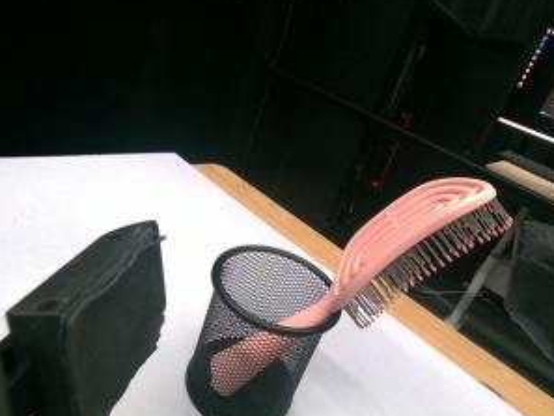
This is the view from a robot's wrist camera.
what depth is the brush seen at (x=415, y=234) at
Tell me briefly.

Its depth is about 21.5 centimeters.

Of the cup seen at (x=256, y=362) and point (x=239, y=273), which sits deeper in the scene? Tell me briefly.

Point (x=239, y=273) is further.

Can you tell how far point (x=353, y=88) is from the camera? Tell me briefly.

Its depth is about 152.1 centimeters.

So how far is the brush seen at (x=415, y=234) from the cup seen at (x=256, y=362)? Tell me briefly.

About 12.4 centimeters, straight-line.

